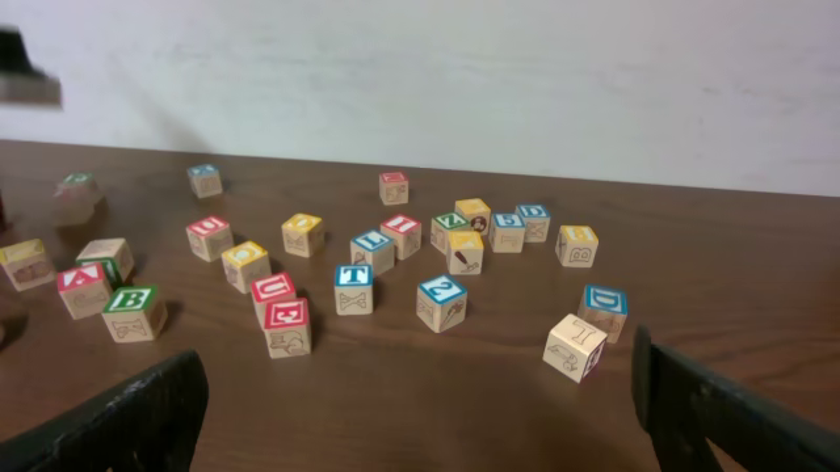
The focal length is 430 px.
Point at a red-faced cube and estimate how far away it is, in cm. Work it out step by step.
Position in the image: (400, 228)
Edge pixels: (394, 217), (415, 251)
Size in the image = √((415 - 394)² + (251 - 217)²) = 40 px
Actual size ≈ 3.9 cm
Distance from the camera = focal length · actual size / size in the image = 430 · 3.9 / 40 = 41.9 cm
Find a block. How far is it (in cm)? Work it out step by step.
Position in the image: (575, 338)
Edge pixels: (551, 333), (597, 361)
Size in the image = √((597 - 551)² + (361 - 333)²) = 54 px
Actual size ≈ 3.7 cm
Distance from the camera = focal length · actual size / size in the image = 430 · 3.7 / 54 = 29.5 cm
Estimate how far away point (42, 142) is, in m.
0.68
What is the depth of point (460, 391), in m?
0.29
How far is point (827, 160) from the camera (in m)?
0.56
